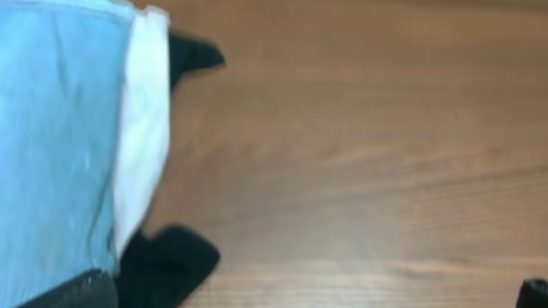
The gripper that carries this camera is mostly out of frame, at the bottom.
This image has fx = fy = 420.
How far must the jaws travel forward to reach the level of the black garment @ 168,264? (Unit: cm)
Answer:
17.0 cm
In which lateral direction, left or right, does the black garment @ 168,264 sit relative to the gripper?
Answer:
left
